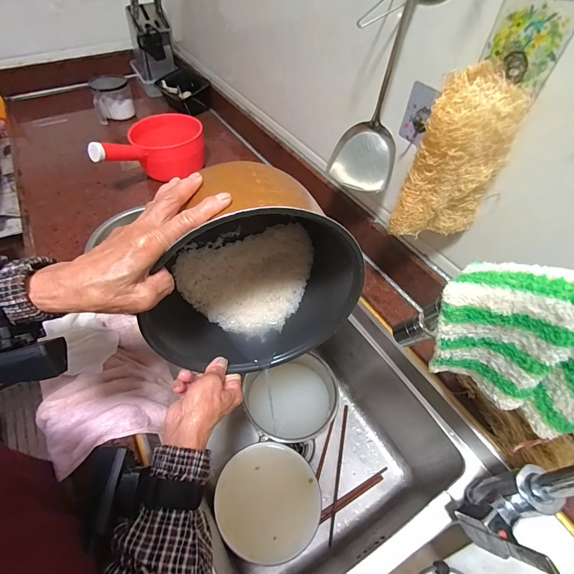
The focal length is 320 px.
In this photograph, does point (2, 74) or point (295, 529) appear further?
point (2, 74)

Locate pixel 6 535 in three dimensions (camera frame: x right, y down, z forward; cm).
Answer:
(-20.3, 18.0, 21.9)

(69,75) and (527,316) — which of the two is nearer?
(527,316)

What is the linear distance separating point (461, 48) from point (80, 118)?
147.6 cm

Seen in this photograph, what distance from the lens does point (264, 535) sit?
0.504 m

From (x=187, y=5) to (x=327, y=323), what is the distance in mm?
1320

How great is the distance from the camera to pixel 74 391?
445mm

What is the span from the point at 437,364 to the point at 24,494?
0.346 m

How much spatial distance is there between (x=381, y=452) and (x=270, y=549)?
273mm

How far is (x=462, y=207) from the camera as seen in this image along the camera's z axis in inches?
16.41

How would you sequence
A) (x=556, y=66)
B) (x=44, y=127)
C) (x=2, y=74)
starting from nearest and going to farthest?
(x=556, y=66) < (x=2, y=74) < (x=44, y=127)

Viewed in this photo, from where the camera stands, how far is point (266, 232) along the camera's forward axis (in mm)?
441

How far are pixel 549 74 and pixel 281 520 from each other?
0.672 metres

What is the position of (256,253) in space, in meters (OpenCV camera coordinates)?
(-0.042, -0.045, 0.444)

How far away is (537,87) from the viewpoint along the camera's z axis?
335 millimetres

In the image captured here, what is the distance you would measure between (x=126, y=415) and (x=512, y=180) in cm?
57.4

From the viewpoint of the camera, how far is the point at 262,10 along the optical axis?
1164 mm

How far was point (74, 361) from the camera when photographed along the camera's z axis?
468mm

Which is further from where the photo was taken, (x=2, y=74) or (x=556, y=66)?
(x=2, y=74)

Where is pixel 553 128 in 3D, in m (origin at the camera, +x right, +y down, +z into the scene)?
(0.261, -0.155, 0.335)

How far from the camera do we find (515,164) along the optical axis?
37.9 centimetres

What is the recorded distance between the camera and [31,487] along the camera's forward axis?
24.0cm

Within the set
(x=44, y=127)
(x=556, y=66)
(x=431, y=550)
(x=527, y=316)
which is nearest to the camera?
(x=527, y=316)
